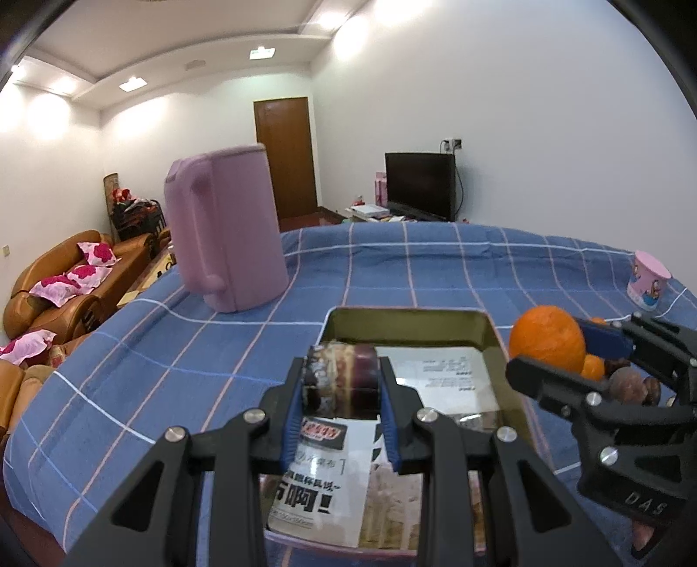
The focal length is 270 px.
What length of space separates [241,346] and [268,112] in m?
4.414

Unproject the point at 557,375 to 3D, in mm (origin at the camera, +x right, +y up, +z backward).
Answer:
(92, -33, -81)

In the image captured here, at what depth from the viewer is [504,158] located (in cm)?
112.6

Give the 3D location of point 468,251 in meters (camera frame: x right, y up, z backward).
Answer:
(0.204, 0.075, -0.387)

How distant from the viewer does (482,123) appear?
1.160 metres

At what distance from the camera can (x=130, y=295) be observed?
121.8 centimetres

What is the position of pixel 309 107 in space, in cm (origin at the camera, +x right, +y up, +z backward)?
(-51.0, 313.5, -356.2)

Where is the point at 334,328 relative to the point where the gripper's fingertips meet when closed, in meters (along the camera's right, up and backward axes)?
(-0.006, 0.006, -0.126)

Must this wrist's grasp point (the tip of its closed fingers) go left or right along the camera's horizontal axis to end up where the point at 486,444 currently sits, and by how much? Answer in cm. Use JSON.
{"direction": "right", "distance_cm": 4.6}

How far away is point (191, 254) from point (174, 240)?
0.026 meters

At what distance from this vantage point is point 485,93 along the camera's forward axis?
3.377 ft

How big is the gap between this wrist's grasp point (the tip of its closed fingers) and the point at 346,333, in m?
0.134

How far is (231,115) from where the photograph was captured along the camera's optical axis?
3150 mm

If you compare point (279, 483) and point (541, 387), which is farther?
point (279, 483)

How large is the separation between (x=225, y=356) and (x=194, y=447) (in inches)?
8.30

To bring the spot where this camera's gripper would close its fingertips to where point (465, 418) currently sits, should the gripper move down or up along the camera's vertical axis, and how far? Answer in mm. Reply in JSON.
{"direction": "down", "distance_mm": 59}

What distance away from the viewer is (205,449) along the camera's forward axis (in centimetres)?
6.5

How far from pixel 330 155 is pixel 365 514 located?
3978 millimetres

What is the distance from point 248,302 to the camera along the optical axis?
13.61 inches

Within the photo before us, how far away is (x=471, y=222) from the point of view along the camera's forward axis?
60.49 inches

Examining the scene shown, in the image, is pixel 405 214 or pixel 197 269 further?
pixel 405 214

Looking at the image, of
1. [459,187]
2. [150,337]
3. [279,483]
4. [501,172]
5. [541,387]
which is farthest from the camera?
[459,187]

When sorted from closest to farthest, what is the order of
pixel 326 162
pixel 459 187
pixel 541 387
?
pixel 541 387 < pixel 459 187 < pixel 326 162

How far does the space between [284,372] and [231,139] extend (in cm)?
431.0

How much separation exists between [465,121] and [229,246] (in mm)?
1695

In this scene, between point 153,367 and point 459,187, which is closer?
point 153,367

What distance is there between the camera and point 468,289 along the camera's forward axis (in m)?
0.350
